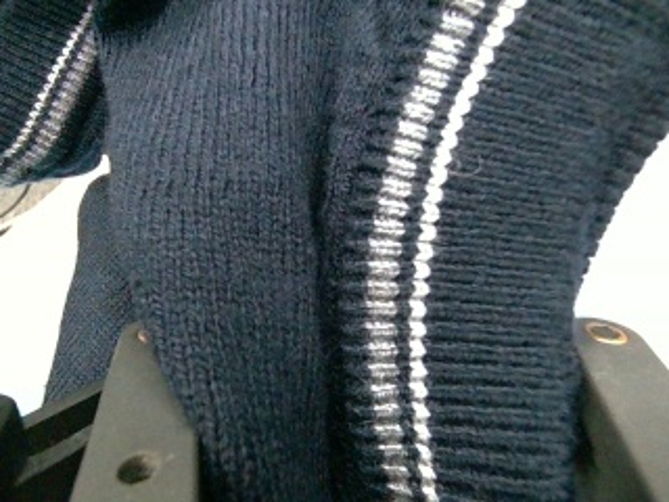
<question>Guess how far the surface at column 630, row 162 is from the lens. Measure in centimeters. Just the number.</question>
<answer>6.7</answer>
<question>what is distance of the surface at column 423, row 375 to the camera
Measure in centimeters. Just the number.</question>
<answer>6.3</answer>
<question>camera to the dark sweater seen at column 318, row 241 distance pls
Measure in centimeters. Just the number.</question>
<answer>6.8</answer>
